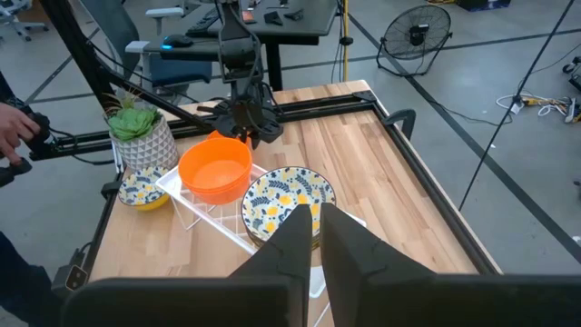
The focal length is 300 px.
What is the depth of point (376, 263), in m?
0.064
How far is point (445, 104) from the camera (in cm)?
239.7
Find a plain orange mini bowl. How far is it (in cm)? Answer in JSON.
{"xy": [214, 167], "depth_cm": 52.4}
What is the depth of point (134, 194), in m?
0.674
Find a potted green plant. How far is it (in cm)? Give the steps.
Location: (140, 132)
Endpoints: (125, 97), (154, 166)
Size in the image = √((154 - 125)² + (166 - 97)²) = 75 px
Real size ≈ 17.6 cm
Depth = focal length × real size / size in the image = 300 × 17.6 / 75 = 70.4 cm
